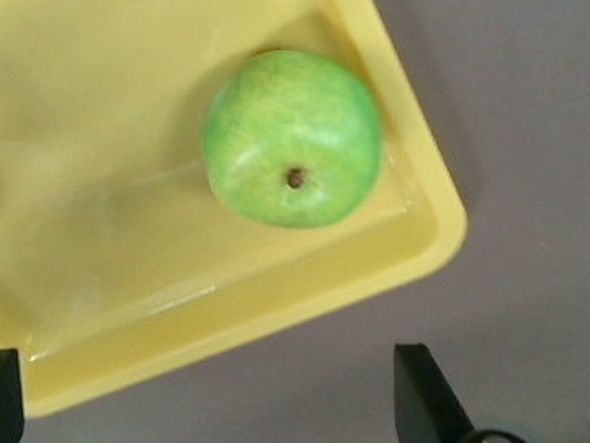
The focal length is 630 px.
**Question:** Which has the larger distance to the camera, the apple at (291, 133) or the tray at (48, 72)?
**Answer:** the tray

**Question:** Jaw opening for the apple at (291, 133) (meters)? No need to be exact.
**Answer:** roughly 0.08 meters

